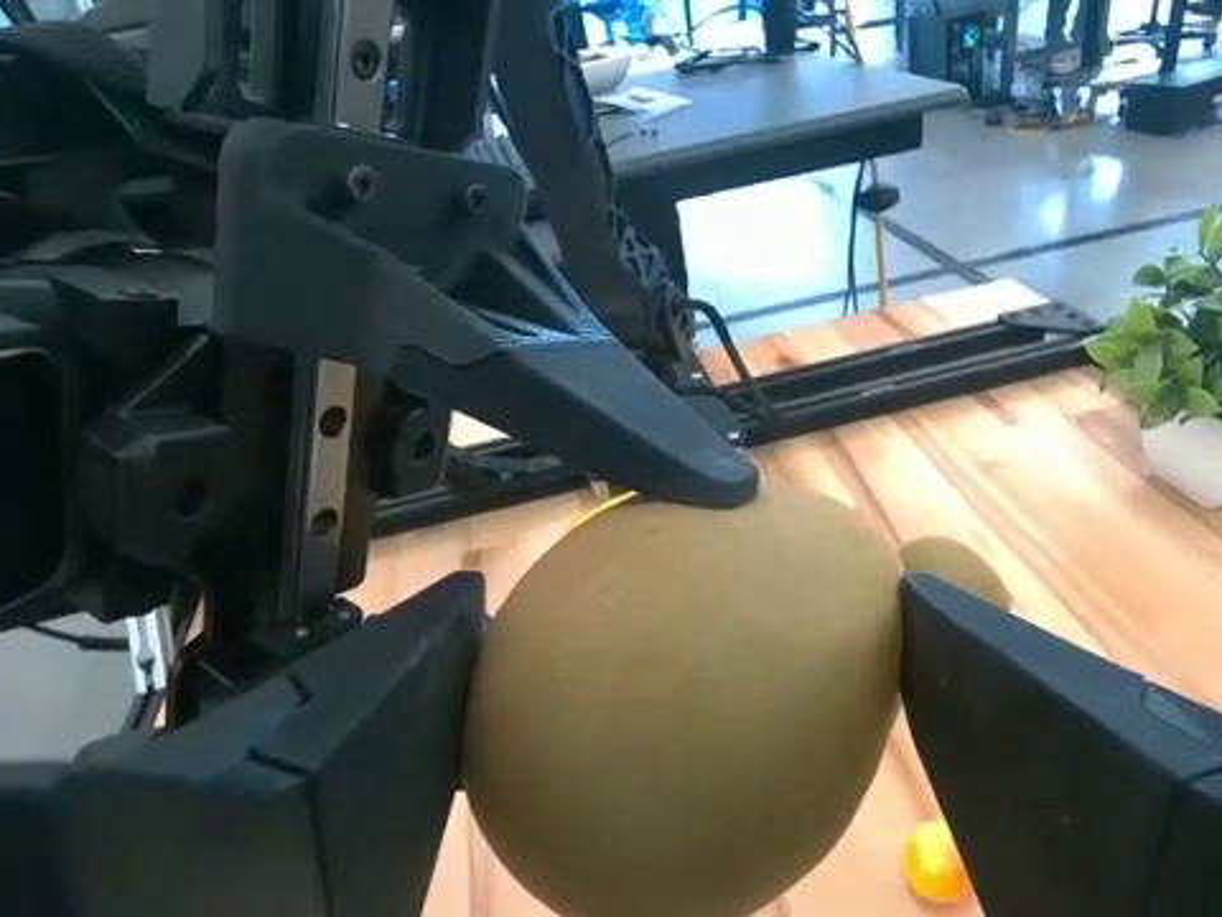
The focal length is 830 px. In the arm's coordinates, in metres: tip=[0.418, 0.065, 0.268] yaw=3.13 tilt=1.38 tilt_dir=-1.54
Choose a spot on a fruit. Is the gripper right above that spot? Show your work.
Fruit: at (683, 694)
Going straight down, the gripper lands at: (705, 604)
Gap right in the picture ≈ -0.003 m
Gap up in the picture ≈ -0.021 m
Picture right, in the arm's axes = (cos(yaw), sin(yaw)) = (cos(3.13), sin(3.13)) = (-1.000, 0.012)
Picture up, in the arm's axes = (-sin(yaw), cos(yaw)) = (-0.012, -1.000)
Move = gap right × picture right + gap up × picture up = -0.003 × (-1.000, 0.012) + (-0.021) × (-0.012, -1.000) = (0.003, 0.021) m
New position = tip + move = (0.418, 0.065) + (0.003, 0.021) = (0.421, 0.086) m
Distance to move = √(0.003² + 0.021²) = 0.021 m
Lined up (within 0.02 m)? 0.021 ≥ 0.02, so no
